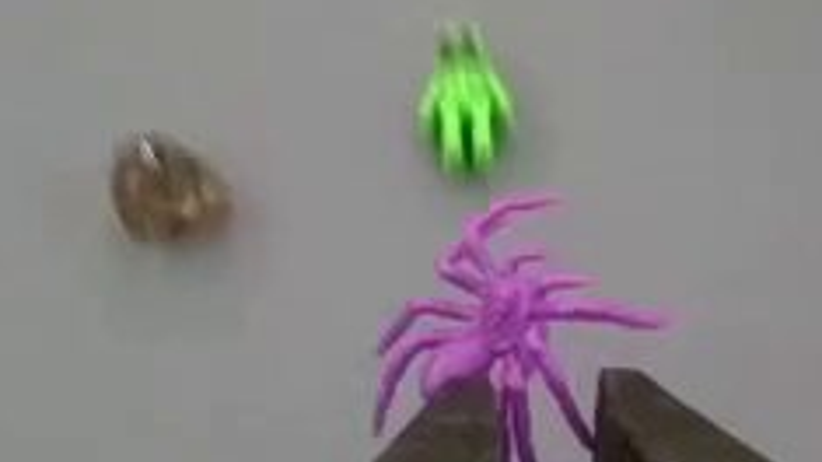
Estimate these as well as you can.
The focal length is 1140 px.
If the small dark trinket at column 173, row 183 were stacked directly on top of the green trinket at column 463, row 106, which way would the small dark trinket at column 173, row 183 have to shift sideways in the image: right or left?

right

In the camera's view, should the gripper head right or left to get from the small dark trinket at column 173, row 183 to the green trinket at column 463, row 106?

right

